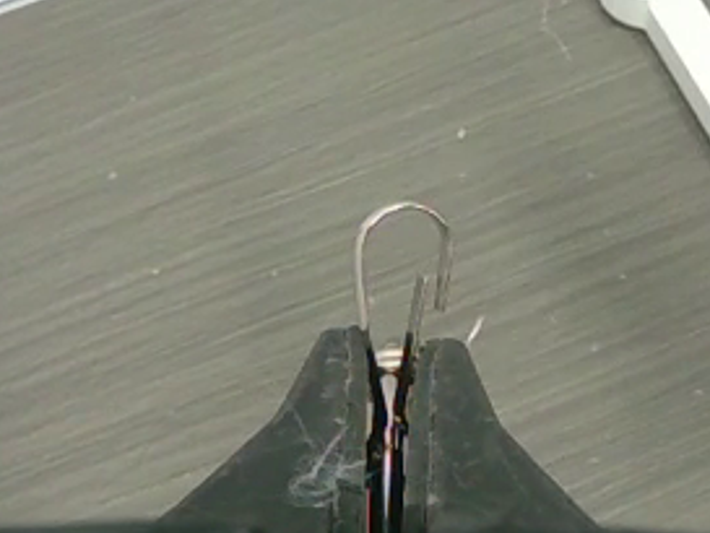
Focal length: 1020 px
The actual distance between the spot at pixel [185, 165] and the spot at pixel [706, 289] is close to 29.6 cm.
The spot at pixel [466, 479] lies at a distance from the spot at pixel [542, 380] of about 41.8 cm.
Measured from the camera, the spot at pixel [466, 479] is 9.1 cm away.
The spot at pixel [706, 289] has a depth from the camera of 50.7 cm.
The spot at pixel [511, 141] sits 56.6 cm from the camera.
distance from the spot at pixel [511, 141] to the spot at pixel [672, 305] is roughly 12.9 cm
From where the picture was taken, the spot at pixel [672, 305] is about 50.6 cm away.
